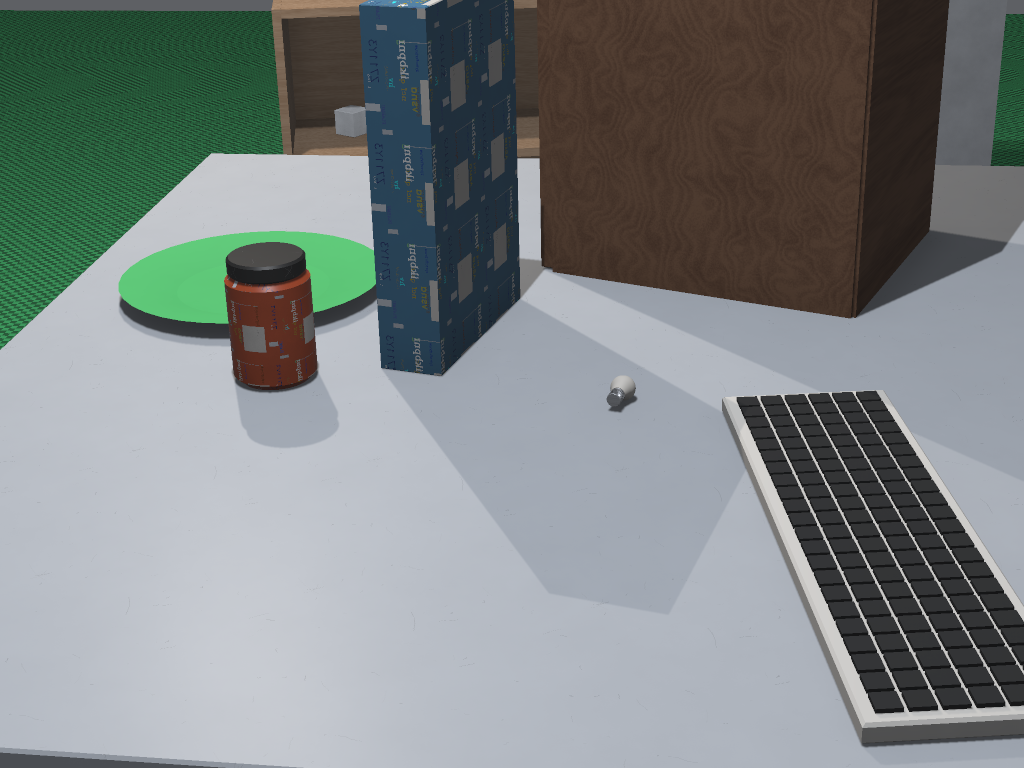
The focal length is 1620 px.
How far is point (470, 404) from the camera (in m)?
1.312
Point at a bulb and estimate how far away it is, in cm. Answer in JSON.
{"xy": [621, 390], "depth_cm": 129.4}
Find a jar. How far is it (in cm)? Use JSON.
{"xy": [270, 315], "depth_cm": 131.4}
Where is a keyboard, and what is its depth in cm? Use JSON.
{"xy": [885, 567], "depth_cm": 103.2}
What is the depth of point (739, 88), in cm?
142.7
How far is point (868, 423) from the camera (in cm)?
122.4
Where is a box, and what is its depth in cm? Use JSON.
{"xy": [441, 174], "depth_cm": 130.9}
